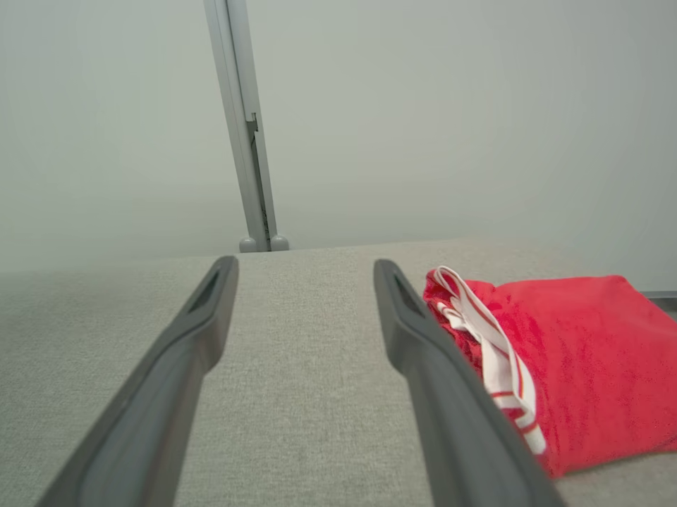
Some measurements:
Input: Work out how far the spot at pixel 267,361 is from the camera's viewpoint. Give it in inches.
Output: 10.9 inches
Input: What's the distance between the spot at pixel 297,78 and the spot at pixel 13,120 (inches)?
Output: 22.3 inches
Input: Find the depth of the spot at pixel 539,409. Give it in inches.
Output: 8.1 inches
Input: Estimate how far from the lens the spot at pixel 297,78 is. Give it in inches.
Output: 23.7 inches
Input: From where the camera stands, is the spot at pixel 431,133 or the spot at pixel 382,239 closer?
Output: The spot at pixel 431,133
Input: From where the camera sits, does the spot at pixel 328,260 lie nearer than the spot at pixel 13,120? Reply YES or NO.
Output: YES
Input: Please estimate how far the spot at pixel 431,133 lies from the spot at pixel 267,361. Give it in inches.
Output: 21.4 inches
